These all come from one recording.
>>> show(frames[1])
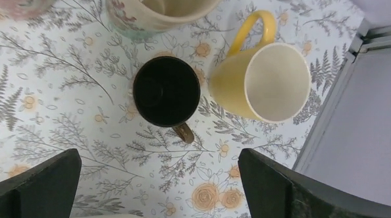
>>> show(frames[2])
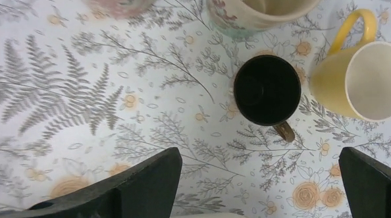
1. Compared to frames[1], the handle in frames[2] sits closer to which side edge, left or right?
Right
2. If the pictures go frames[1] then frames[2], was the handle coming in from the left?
Yes
